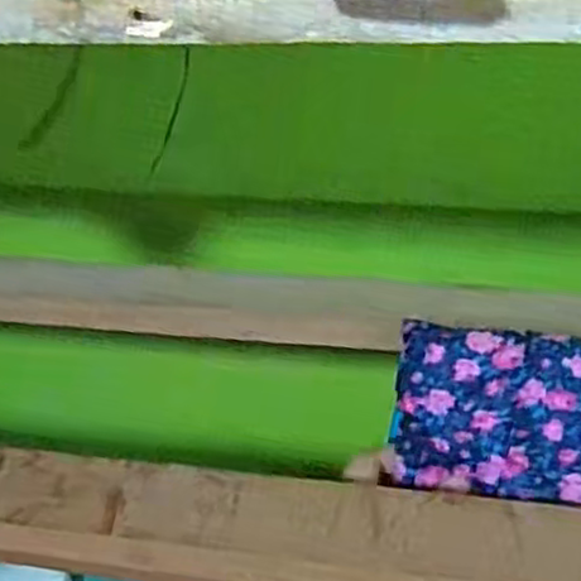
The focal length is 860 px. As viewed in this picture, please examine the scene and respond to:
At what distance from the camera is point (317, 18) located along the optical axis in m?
0.221

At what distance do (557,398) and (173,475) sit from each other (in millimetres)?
178

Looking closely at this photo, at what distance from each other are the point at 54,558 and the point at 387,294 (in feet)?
1.174

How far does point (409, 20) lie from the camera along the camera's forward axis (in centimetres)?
21.8

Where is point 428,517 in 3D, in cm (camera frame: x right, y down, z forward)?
(5.5, 8.8, 34.7)

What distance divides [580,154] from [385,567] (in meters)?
0.620

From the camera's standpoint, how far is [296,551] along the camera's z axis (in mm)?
341

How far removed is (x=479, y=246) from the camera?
0.882 metres

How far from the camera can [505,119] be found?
2.803ft

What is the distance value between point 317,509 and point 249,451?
1.589 ft

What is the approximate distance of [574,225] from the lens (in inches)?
34.41

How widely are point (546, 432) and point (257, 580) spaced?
0.151 metres

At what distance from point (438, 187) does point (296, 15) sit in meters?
0.661

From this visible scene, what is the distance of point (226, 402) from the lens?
0.814 m

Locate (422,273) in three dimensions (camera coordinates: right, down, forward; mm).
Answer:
(135, -19, 874)

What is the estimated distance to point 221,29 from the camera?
22.9 centimetres

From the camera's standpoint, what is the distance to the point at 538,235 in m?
0.874

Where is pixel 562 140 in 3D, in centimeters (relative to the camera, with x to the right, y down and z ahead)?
(27.4, -15.1, 85.0)
